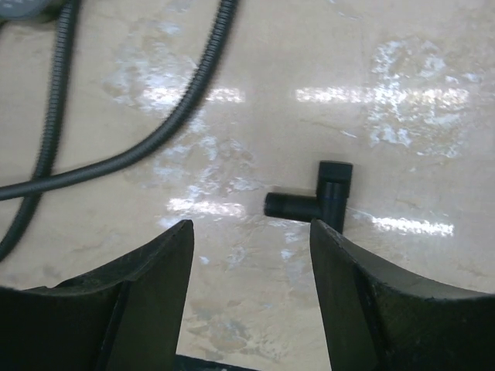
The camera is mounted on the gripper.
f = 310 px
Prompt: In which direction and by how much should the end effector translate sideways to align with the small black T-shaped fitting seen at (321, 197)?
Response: Roughly 0.052 meters right.

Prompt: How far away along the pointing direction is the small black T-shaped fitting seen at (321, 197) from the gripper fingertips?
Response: It's 0.059 meters.

